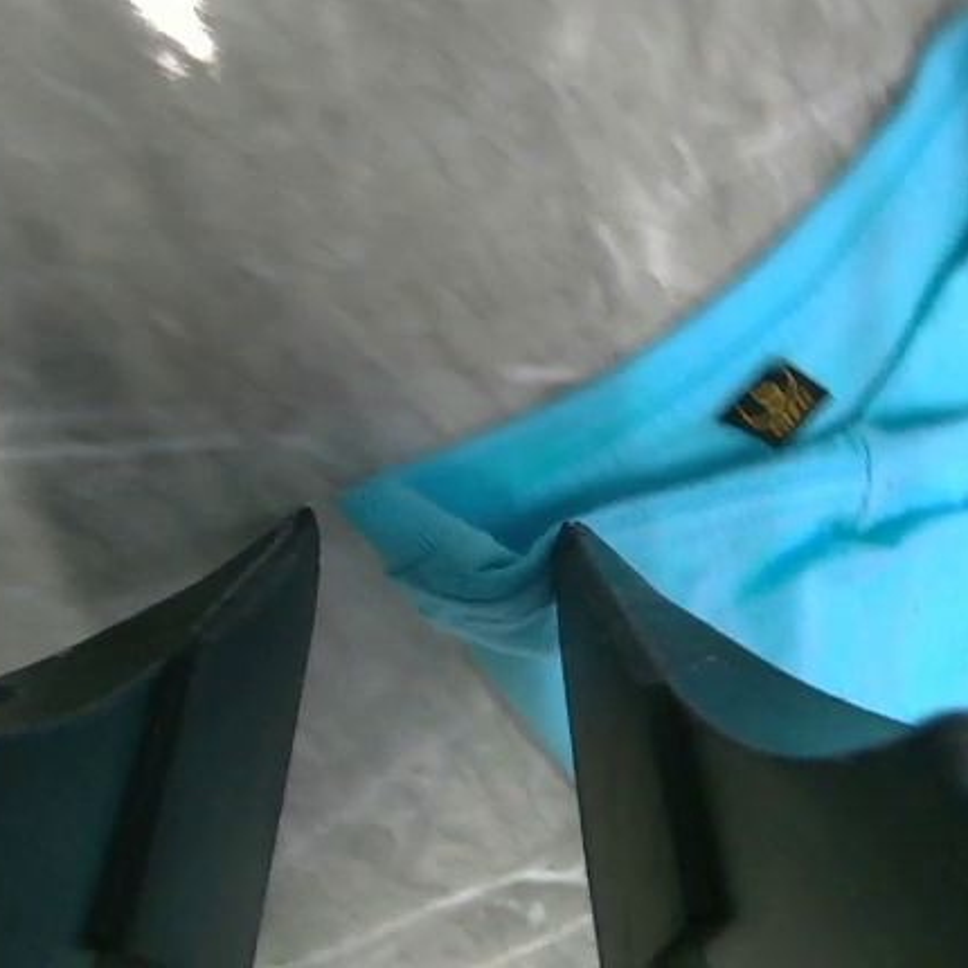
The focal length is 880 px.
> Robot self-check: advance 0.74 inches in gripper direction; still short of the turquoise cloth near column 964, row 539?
Yes.
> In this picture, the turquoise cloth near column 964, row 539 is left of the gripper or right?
Right.
